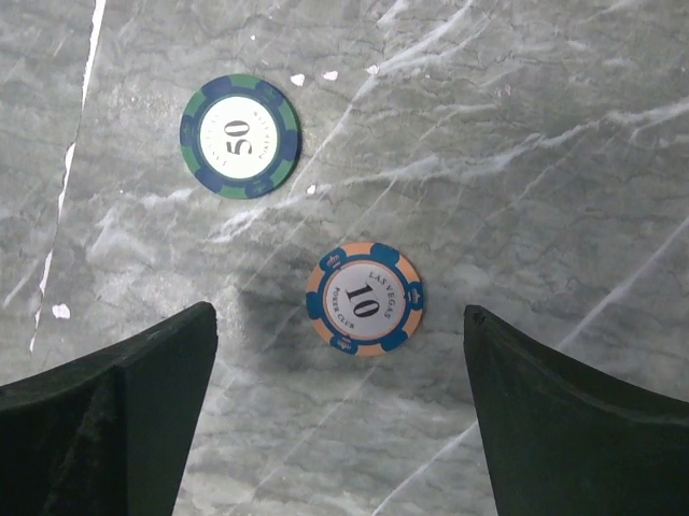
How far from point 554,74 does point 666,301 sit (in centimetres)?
8.3

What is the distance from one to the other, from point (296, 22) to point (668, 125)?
0.395 feet

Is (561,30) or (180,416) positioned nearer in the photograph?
(180,416)

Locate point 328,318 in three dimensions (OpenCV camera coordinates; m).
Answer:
(-0.005, 0.021, 0.164)

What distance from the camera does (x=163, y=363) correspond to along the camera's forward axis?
0.11m

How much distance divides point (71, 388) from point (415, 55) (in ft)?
0.42

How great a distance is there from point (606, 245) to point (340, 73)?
0.10m

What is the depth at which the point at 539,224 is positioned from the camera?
0.15m

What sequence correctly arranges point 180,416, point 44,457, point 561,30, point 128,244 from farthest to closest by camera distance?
point 128,244
point 561,30
point 180,416
point 44,457

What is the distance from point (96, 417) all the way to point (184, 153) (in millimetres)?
98

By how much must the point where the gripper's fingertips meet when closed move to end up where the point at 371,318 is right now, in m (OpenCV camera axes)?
(0.012, 0.003, 0.013)

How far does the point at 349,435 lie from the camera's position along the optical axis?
6.80 inches

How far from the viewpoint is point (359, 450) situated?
0.17 metres

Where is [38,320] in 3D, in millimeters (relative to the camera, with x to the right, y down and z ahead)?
(-115, 24, 178)

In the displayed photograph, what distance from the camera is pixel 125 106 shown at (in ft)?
0.52

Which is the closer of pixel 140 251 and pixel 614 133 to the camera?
pixel 614 133

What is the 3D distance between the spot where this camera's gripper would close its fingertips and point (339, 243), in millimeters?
25

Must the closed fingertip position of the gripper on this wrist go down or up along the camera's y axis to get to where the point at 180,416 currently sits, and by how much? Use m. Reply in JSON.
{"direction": "down", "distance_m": 0.022}

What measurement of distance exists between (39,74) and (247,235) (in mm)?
89

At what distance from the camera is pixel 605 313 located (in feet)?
0.51

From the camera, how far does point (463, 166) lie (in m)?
0.15

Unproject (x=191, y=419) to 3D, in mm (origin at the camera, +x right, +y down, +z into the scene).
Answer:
(-42, 44, 128)

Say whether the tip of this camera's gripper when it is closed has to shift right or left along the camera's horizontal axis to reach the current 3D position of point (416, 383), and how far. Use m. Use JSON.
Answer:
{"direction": "right", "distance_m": 0.028}

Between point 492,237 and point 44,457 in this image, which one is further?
point 492,237

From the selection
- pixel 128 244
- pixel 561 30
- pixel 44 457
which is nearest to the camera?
pixel 44 457

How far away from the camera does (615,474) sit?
6.0 cm

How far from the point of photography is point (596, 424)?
0.07 m
